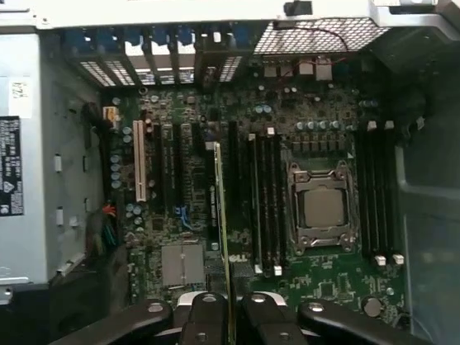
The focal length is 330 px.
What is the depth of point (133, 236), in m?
0.35
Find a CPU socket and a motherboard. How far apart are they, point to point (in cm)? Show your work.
CPU socket: at (320, 192), depth ~ 36.0 cm
Motherboard: at (301, 225), depth ~ 36.0 cm
Difference across the image ~ 4.2 cm
Depth difference = 36.0 - 36.0 = 0.0 cm
Straight-line distance = sqrt(difference across the image**2 + depth difference**2) = sqrt(4.2**2 + 0.0**2) = 4.2 cm
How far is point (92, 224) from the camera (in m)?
0.29
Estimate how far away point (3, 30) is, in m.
0.21
